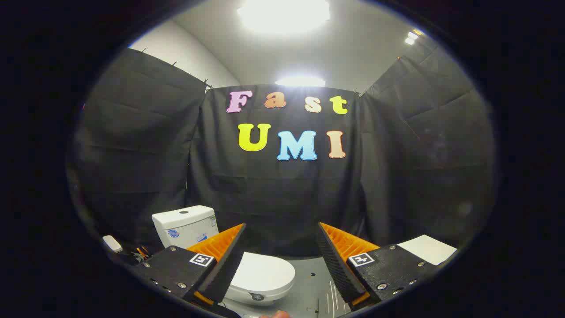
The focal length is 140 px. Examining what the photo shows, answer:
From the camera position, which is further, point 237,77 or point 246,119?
point 237,77

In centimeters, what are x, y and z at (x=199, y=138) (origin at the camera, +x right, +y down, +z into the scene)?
(-89.4, -31.0, 126.7)

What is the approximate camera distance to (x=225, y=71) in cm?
226.0

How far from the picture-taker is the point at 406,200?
2.000ft

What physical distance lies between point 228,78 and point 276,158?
2.63 meters

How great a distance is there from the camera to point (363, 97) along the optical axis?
1209 mm

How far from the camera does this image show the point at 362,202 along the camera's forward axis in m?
1.00

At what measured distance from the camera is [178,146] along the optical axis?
3.584ft

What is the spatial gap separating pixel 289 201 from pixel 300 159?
1.348 ft

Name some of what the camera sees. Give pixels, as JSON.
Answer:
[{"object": "white ceramic toilet", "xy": [247, 273]}]

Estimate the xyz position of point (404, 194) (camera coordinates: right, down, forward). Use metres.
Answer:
(0.709, 0.204, 0.634)

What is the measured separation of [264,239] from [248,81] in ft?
11.86

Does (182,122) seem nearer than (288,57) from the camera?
Yes

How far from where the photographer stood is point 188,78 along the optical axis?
3.579 ft

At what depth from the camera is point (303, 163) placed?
120.3 cm

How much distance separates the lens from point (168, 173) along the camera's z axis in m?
0.96

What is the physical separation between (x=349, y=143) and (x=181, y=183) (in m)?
1.59

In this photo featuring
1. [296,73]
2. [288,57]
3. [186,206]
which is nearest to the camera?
[186,206]
